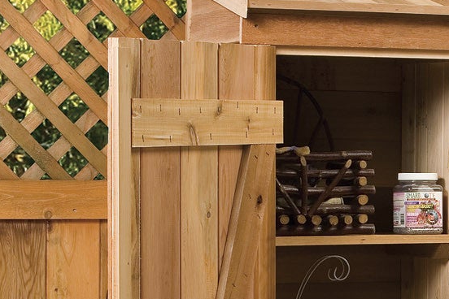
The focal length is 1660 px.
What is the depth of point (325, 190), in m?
3.78
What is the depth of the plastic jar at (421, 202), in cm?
380.9
